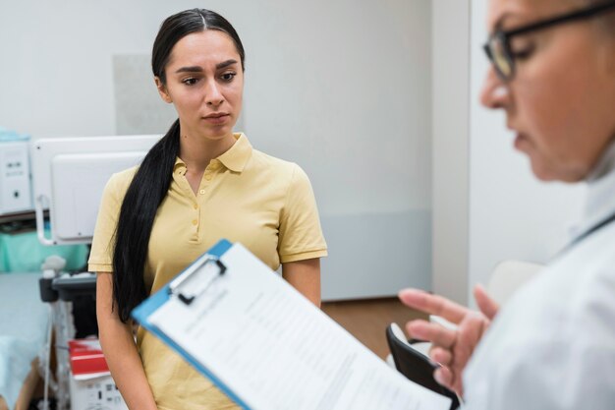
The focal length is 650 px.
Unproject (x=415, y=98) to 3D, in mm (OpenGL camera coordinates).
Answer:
(774, 763, -4688)

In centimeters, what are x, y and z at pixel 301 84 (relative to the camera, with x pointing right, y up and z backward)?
(-4, 84, -455)

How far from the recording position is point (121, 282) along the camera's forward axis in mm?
1401

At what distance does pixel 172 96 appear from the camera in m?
1.47

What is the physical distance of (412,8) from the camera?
4652 mm

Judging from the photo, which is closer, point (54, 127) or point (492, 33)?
point (492, 33)

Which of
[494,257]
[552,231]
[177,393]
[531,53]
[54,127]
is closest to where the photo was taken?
[531,53]

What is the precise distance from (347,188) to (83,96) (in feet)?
6.34

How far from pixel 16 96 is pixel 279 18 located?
6.07ft

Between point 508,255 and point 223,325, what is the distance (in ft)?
8.02

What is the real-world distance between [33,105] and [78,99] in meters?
0.29

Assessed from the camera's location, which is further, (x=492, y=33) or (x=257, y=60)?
(x=257, y=60)

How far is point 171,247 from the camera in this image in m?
1.38

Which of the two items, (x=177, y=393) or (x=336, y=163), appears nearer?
(x=177, y=393)

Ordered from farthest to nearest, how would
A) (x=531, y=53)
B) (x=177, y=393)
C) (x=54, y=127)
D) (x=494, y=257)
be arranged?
(x=54, y=127), (x=494, y=257), (x=177, y=393), (x=531, y=53)

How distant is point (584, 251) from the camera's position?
21.0 inches

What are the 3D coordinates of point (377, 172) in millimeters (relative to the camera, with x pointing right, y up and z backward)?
(510, 235, -4727)

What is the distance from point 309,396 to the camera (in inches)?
35.6

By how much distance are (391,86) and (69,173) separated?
294 centimetres

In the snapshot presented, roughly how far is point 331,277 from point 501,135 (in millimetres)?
1996

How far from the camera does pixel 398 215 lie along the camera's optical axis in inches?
189

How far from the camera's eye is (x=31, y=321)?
10.2 feet

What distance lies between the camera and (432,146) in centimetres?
443
